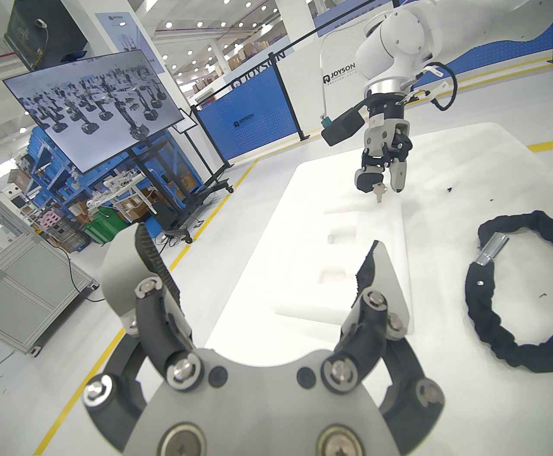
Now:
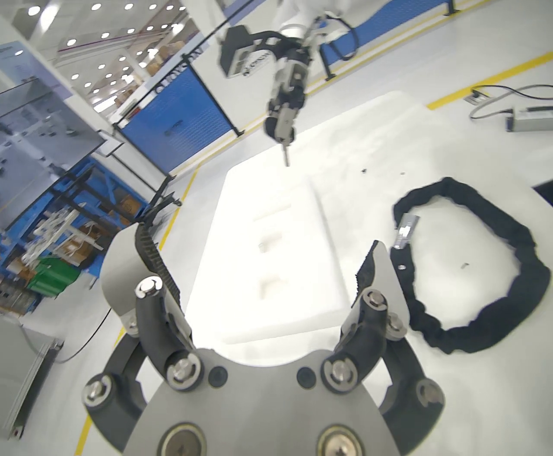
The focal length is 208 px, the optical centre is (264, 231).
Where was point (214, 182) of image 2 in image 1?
[269, 178]
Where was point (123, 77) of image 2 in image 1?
[206, 66]
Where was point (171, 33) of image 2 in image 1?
[259, 32]
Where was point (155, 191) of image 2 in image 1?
[212, 174]
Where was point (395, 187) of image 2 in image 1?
[482, 210]
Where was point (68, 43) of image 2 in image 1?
[166, 25]
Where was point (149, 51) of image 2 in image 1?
[235, 46]
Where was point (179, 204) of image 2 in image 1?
[231, 190]
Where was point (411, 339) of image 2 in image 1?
[477, 349]
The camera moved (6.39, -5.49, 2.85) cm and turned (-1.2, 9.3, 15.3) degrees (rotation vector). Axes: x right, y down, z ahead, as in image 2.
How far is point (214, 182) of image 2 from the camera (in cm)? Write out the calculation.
Match in image 1: (269, 178)
Lens distortion: small
With the camera's turn undone = (269, 178) rotated by (1.2, -9.3, -15.3) degrees = (220, 178)
Disparity in x = 220 - 214 = 6 px, too small to triangulate
Depth ≈ 250.4 cm
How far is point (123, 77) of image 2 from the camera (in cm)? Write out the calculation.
Match in image 1: (206, 66)
Lens distortion: too large to triangulate
Depth ≈ 399.6 cm
